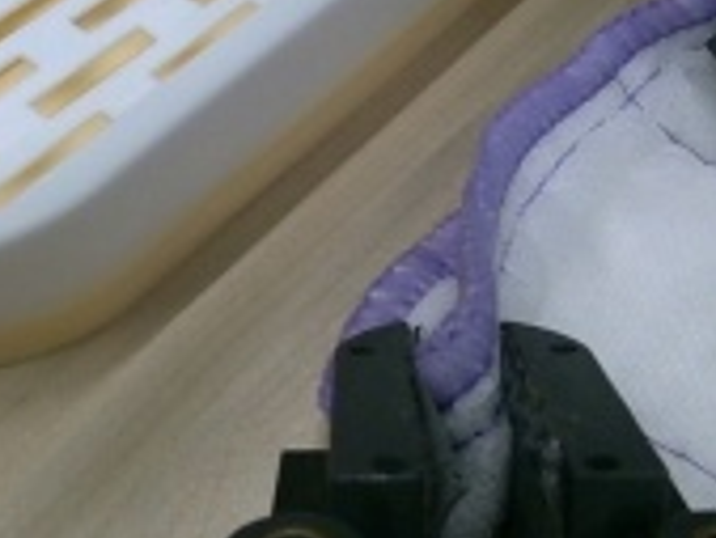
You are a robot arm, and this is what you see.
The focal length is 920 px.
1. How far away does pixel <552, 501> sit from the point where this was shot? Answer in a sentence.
It's roughly 7.3 centimetres from the lens.
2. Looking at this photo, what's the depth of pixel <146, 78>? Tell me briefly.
About 13.6 centimetres.
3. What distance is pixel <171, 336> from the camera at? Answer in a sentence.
It's about 12.5 centimetres away.
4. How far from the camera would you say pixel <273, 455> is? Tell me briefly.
Somewhere near 11.5 centimetres.
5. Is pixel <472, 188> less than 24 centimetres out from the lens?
yes
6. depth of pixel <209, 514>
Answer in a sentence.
It's roughly 11.1 centimetres from the lens.
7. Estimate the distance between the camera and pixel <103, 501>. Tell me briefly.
11.2 centimetres from the camera.
